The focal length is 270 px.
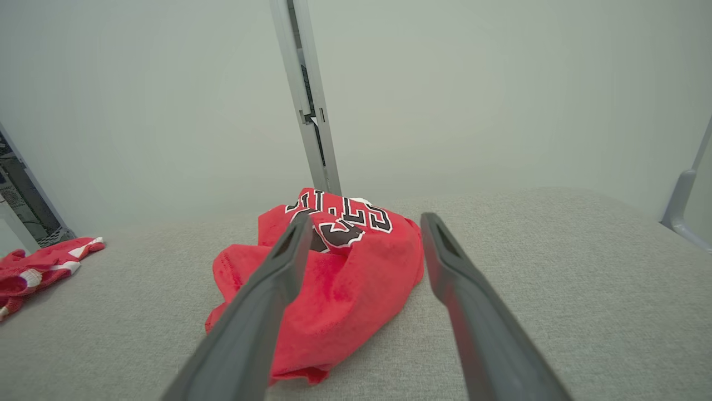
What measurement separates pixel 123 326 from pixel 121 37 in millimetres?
727

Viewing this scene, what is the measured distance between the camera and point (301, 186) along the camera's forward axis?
2.579 ft

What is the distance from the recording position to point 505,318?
0.219 feet

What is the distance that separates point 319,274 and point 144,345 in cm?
19.6

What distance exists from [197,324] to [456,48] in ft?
2.226

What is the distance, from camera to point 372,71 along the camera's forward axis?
0.635 meters

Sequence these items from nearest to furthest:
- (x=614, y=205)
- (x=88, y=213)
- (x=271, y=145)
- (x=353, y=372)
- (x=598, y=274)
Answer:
(x=353, y=372), (x=598, y=274), (x=614, y=205), (x=271, y=145), (x=88, y=213)

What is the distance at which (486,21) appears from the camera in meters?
0.571

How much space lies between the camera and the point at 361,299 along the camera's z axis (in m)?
0.208

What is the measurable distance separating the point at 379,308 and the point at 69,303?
0.407 metres

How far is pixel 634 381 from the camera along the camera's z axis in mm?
180

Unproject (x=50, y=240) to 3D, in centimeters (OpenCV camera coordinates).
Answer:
(-106.4, 14.1, 90.7)

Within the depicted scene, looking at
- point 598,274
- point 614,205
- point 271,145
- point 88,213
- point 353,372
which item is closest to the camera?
point 353,372

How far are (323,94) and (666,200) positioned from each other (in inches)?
37.19

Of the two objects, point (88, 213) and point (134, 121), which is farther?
point (88, 213)

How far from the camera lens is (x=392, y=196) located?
77.1 cm

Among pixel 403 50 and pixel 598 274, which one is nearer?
pixel 598 274

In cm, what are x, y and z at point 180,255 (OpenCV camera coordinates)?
(-25.7, 8.1, 39.8)

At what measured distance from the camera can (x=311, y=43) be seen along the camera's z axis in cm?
62.3

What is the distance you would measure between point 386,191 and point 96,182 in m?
0.916

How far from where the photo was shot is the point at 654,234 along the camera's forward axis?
311 millimetres

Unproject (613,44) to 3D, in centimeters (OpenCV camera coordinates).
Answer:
(55.2, -33.5, 56.3)
